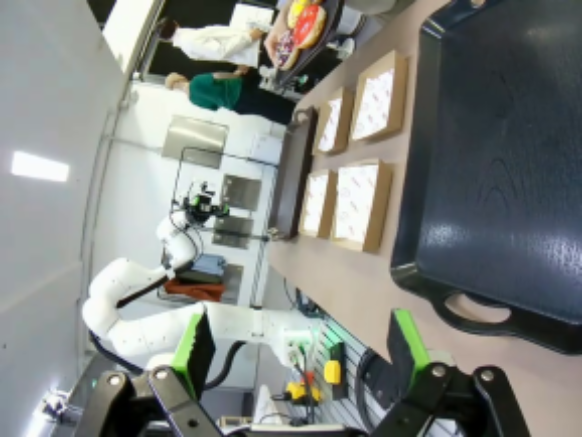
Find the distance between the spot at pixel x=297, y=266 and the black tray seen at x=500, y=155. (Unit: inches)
Around 24 inches, point to point.
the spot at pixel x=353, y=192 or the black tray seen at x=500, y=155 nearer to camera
The black tray seen at x=500, y=155 is the nearer one.
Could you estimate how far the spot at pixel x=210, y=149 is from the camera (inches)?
Looks like 159 inches.
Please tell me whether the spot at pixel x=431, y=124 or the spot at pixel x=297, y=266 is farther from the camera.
The spot at pixel x=297, y=266, by depth.
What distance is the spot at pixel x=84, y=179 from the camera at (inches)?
Estimated at 121 inches.
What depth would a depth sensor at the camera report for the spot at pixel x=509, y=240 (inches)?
Roughly 10 inches.
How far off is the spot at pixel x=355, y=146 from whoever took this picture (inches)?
Depth: 25 inches.
